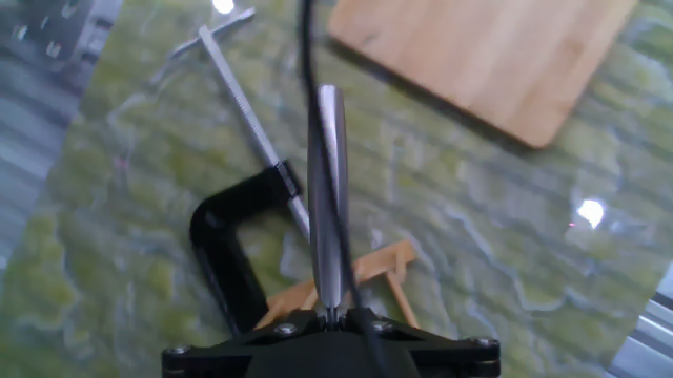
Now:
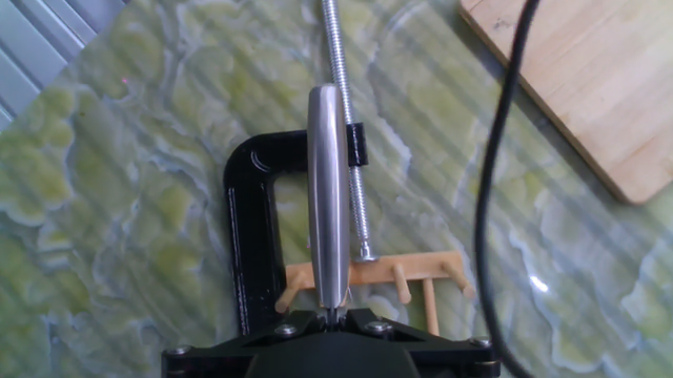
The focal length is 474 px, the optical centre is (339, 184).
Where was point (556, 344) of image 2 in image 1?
[521, 292]
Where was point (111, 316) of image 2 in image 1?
out of view
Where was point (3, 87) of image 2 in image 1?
out of view
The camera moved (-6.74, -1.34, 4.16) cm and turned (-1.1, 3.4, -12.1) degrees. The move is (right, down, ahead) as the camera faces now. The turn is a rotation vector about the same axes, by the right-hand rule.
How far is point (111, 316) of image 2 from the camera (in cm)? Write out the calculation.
In image 1: out of view, so can't triangulate
Depth by eye ≈ 45.7 cm
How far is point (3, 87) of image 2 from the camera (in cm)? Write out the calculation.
In image 1: out of view, so can't triangulate
Depth by eye ≈ 46.2 cm
